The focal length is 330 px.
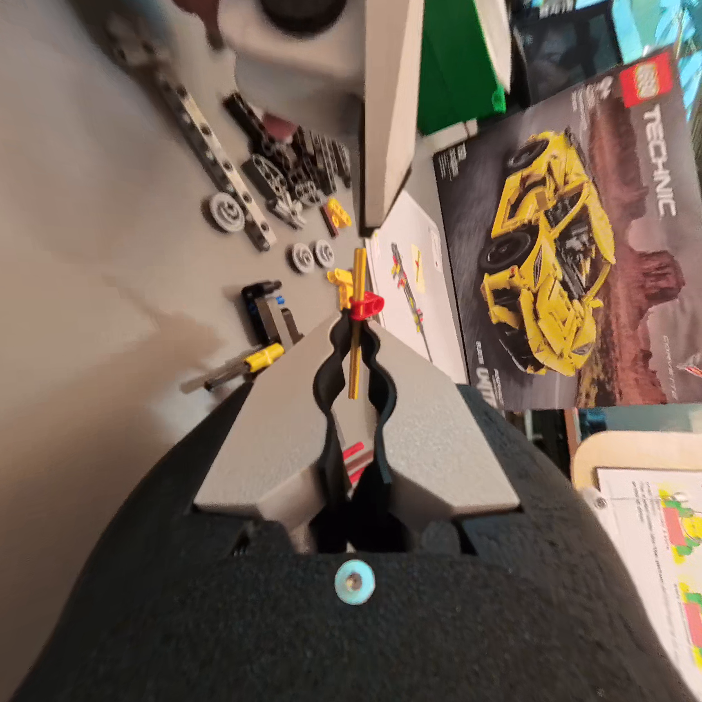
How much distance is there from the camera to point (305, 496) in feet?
0.23

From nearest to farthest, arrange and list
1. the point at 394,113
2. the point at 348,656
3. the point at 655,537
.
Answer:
the point at 348,656, the point at 394,113, the point at 655,537

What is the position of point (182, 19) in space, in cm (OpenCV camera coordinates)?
(-8.2, -16.2, 16.6)

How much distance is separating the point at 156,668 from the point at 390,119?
12.4 centimetres

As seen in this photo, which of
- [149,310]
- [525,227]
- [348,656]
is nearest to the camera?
[348,656]

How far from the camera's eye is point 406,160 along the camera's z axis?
105 mm

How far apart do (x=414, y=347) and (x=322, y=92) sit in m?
0.23

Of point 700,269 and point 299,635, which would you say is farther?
point 700,269

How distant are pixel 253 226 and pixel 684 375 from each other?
1.507ft

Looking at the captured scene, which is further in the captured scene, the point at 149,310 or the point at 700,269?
the point at 700,269

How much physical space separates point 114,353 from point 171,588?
99 millimetres

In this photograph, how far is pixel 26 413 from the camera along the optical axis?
10.1 cm

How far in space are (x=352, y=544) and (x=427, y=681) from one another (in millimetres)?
185

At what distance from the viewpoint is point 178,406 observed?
13.7 cm

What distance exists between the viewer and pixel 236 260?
171 mm

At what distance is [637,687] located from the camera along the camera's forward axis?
38mm

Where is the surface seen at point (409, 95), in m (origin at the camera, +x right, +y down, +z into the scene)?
(0.017, -0.075, 0.097)

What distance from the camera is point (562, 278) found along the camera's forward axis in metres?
0.40

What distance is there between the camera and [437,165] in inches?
18.55

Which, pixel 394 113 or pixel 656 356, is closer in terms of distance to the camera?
pixel 394 113

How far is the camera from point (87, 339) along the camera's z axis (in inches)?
4.56

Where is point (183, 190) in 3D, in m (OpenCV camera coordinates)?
(-0.076, -0.073, 0.153)

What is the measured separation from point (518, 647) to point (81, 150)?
0.596 feet
